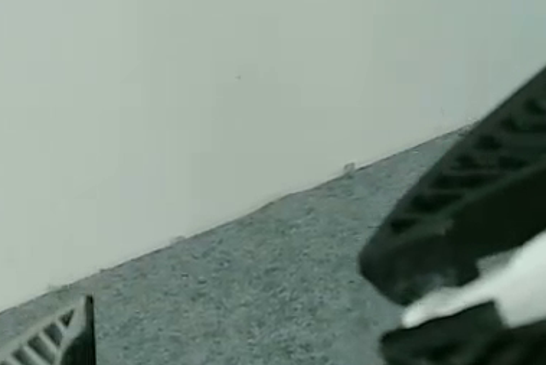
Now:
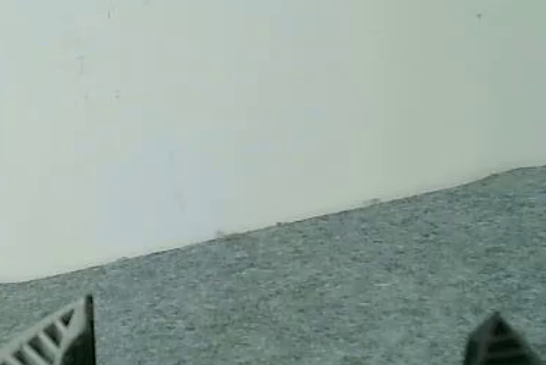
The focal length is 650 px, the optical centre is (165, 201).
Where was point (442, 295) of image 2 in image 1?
[235, 314]
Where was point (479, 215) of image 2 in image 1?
[259, 240]
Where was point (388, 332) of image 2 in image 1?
[195, 355]
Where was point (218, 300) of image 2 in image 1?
hidden
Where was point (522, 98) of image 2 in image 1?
[280, 141]
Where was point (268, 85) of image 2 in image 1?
[75, 155]
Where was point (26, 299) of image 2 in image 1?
out of view
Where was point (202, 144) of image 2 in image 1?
[24, 212]
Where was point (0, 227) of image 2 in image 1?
out of view
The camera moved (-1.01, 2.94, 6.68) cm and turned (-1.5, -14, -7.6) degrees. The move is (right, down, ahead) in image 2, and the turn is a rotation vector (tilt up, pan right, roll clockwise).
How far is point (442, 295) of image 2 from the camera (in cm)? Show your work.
In image 1: (235, 314)
Lens distortion: small
Corrected for the turn = (235, 314) rotated by (1.5, 14, 7.6) degrees = (387, 322)
Shift in x = 387 - 442 = -55 px
Pixels from centre = 387 - 165 = 222 px
Depth = (focal length × move right - pixels from centre × move ahead) / shift = (650 × (-1.01) - 222 × 6.68) / (-55) = (-656.5 - 1482.96) / (-55) = -2139.46 / (-55) = 38.9 cm
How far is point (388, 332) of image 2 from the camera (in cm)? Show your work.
In image 1: (195, 355)
Lens distortion: small
Corrected for the turn = (195, 355) rotated by (1.5, 14, 7.6) degrees = (337, 356)
Shift in x = 337 - 388 = -51 px
Pixels from centre = 337 - 165 = 172 px
Depth = (focal length × move right - pixels from centre × move ahead) / shift = (650 × (-1.01) - 172 × 6.68) / (-51) = (-656.5 - 1148.96) / (-51) = -1805.46 / (-51) = 35.4 cm
